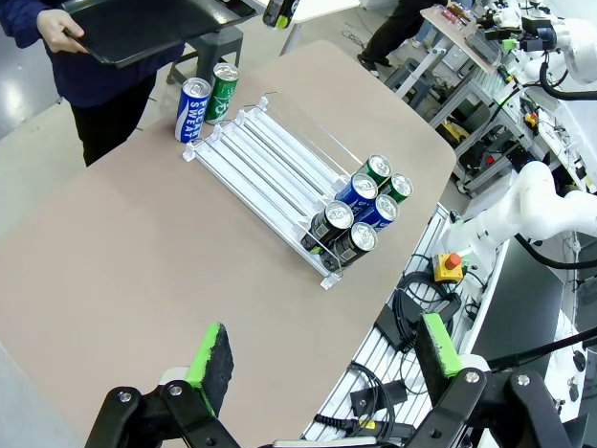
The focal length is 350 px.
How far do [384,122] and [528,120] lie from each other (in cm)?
158.8

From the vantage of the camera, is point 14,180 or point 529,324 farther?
point 14,180

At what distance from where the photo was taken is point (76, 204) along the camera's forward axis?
20.28 inches

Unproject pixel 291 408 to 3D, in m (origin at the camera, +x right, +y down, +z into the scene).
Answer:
(-0.012, 0.302, 0.515)

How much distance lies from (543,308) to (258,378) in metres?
1.07

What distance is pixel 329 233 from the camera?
57.2 centimetres

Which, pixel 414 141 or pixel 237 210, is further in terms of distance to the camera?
pixel 414 141

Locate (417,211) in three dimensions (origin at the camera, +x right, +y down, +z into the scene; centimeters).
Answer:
(30.0, -3.3, 83.9)

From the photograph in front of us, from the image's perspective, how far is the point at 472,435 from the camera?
2.438ft

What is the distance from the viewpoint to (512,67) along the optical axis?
6.866 feet

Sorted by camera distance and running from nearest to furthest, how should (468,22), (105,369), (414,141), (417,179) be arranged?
(105,369) → (417,179) → (414,141) → (468,22)

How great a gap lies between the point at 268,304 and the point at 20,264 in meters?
0.43

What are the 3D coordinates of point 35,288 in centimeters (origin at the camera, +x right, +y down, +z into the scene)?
(-41.5, 10.1, 43.1)

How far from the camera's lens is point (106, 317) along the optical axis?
1.526 feet

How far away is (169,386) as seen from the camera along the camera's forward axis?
0.10m

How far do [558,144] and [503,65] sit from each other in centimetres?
72.8

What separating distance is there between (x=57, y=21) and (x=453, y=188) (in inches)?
100.64

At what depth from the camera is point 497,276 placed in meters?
1.00

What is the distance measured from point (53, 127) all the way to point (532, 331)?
90.02 inches

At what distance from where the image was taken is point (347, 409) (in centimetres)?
69.4

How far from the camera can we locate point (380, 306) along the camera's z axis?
67.1 centimetres

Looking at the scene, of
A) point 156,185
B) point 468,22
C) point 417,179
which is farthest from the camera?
point 468,22

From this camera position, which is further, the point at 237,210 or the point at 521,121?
the point at 521,121
